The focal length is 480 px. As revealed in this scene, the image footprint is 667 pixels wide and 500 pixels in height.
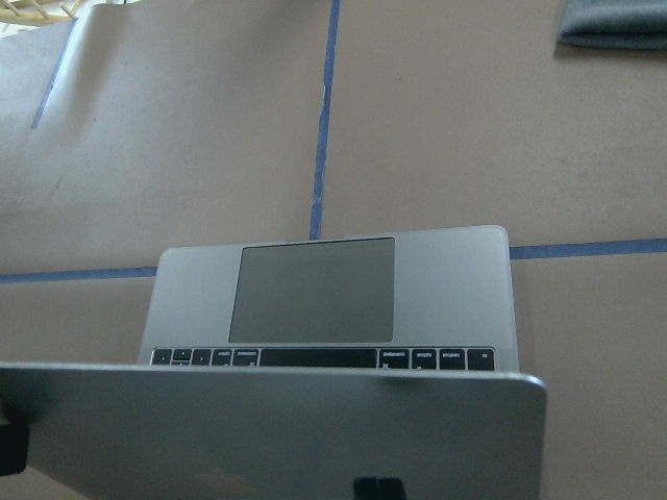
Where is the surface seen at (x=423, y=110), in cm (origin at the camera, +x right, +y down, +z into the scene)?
(8.1, -12.5, 43.7)

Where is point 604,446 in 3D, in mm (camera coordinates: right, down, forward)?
(165, 121, 293)

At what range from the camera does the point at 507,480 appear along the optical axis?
158 mm

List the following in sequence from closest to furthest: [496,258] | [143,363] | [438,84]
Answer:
[496,258], [143,363], [438,84]

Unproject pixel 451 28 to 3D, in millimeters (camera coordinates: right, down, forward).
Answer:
(113, -213, 467)

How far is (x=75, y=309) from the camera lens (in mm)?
468

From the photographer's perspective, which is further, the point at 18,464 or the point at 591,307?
the point at 591,307

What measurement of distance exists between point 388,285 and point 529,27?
276 mm

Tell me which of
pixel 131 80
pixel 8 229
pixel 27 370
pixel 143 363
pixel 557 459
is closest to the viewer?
pixel 27 370

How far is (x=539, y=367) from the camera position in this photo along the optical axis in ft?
1.055

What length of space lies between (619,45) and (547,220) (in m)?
0.168

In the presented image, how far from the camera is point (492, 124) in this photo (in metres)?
0.409

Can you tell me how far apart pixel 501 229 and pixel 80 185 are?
452 mm

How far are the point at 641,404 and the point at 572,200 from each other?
148 mm

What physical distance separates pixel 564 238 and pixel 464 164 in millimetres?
100

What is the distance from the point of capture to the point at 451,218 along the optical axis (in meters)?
0.386

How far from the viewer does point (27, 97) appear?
25.57 inches

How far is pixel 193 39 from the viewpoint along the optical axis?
589mm

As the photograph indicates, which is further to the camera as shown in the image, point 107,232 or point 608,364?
point 107,232

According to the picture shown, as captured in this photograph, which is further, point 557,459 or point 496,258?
point 496,258

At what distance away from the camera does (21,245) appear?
20.90 inches

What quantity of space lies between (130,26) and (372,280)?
1.690 ft

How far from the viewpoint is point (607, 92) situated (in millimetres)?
389
